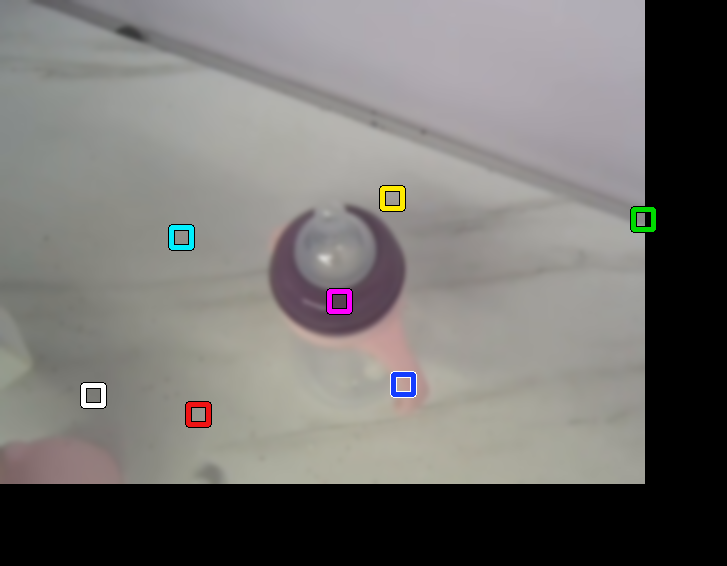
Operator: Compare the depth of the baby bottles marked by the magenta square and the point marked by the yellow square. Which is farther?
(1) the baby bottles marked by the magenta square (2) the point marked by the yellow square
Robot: 2
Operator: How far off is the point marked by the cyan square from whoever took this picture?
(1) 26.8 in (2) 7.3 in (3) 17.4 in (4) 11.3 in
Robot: 3
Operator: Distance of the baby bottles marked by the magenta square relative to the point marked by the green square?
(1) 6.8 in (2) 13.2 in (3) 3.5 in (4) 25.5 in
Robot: 2
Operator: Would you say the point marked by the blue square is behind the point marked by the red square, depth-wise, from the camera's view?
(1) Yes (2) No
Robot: 2
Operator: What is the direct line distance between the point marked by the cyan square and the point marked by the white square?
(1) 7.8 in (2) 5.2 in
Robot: 2
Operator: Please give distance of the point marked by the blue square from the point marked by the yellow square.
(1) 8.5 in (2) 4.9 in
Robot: 1
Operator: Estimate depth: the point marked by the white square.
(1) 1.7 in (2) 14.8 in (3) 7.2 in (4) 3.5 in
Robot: 2
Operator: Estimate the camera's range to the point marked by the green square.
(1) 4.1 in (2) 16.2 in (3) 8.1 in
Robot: 2
